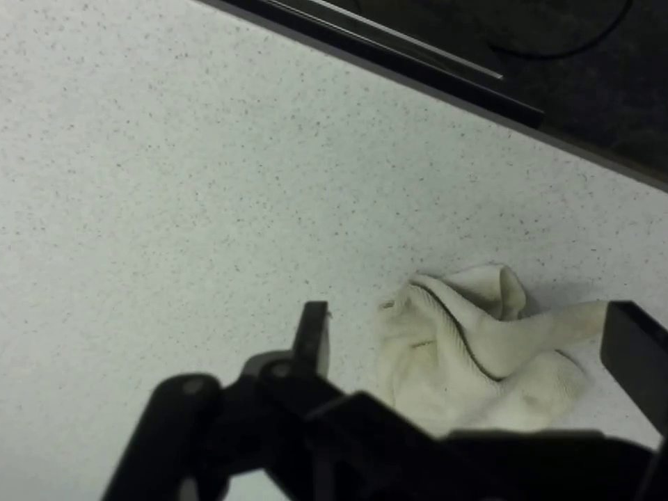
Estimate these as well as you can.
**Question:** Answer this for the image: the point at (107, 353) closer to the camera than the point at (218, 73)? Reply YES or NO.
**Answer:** NO.

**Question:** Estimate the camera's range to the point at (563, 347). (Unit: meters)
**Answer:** 0.348

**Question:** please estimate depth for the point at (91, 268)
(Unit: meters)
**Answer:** 0.386

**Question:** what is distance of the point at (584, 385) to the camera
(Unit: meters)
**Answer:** 0.360

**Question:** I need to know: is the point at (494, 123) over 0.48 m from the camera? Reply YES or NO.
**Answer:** NO.

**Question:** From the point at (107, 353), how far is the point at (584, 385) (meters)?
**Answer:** 0.370

